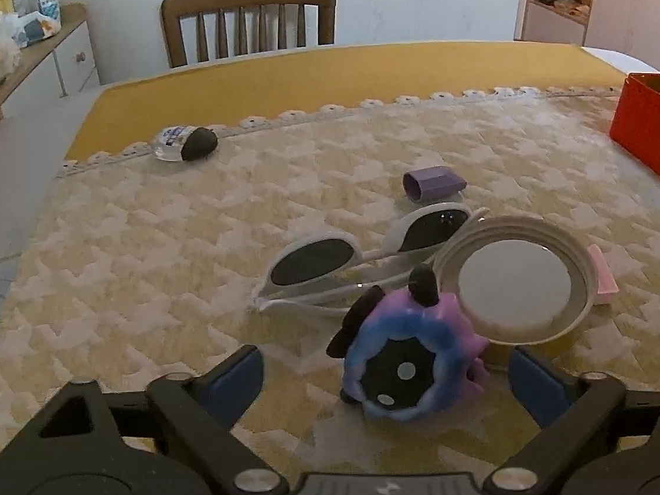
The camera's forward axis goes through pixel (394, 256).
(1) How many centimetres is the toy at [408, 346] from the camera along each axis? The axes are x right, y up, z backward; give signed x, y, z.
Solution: (0.7, -3.2, -13.9)
